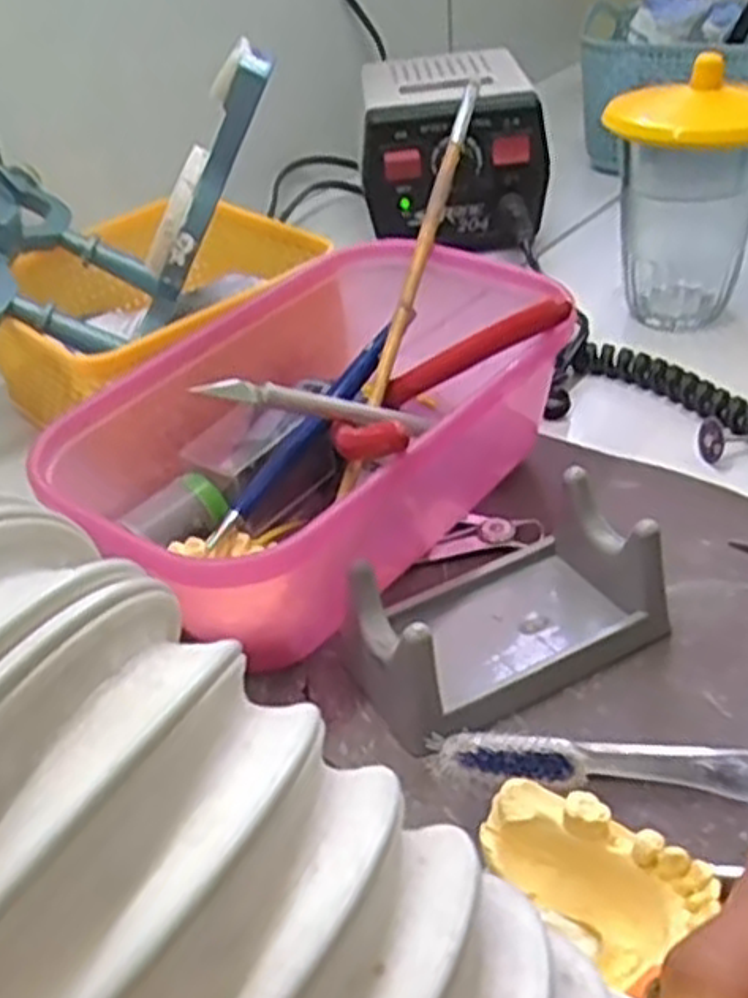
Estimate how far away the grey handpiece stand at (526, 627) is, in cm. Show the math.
Edge pixels: (349, 670), (658, 526)
Physical span ≈ 10.7 cm
Span in pixels = √((658 − 349)² + (670 − 526)²) = 341 px
Focal length ≈ 990 px
Distance from the camera = focal length × physical span ÷ span in pixels = 990 × 10.7 ÷ 341 = 31.1 cm
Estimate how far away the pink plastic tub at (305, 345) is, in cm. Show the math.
Edge pixels: (185, 630), (567, 288)
Physical span ≈ 19.0 cm
Span in pixels = √((567 − 185)² + (630 − 288)²) = 513 px
Distance from the camera = focal length × physical span ÷ span in pixels = 990 × 19.0 ÷ 513 = 36.7 cm
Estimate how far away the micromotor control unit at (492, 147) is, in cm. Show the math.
Edge pixels: (456, 51), (456, 248)
Physical span ≈ 11.7 cm
Span in pixels = 248 − 51 = 197 px
Distance from the camera = focal length × physical span ÷ span in pixels = 990 × 11.7 ÷ 197 = 58.8 cm
